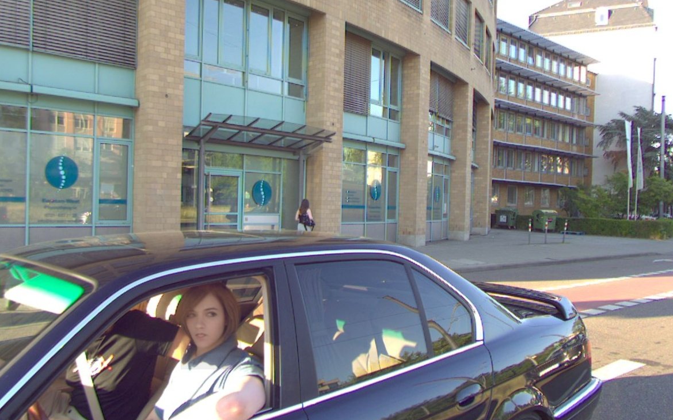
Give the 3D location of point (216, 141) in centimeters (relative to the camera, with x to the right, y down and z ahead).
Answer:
(-305, -167, 1431)

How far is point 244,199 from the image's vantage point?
15.4m

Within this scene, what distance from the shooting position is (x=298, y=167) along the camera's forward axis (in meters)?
16.5

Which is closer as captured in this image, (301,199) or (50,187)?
(50,187)

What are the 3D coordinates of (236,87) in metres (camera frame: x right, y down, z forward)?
(-2.69, -3.15, 15.10)

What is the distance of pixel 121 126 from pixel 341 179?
651 centimetres

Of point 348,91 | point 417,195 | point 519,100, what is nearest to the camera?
point 348,91

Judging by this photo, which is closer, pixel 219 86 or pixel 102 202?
pixel 102 202

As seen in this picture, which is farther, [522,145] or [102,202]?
[522,145]

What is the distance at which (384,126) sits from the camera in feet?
66.6

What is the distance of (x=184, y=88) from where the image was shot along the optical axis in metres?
14.0

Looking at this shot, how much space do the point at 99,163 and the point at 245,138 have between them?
405 cm

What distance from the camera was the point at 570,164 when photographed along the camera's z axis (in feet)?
191

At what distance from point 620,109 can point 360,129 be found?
52.7 m

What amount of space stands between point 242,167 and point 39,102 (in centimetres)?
524

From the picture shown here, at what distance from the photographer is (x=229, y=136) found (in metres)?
14.6

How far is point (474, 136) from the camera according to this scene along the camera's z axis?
3013 cm

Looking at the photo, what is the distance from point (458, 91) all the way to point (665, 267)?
11.4m

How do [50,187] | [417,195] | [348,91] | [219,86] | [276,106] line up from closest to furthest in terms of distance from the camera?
[50,187]
[219,86]
[276,106]
[348,91]
[417,195]

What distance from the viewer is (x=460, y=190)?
84.8 feet

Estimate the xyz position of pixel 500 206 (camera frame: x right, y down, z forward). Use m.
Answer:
(11.29, -0.26, 40.19)

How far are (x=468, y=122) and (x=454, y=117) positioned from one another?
67cm

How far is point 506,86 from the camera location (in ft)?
164
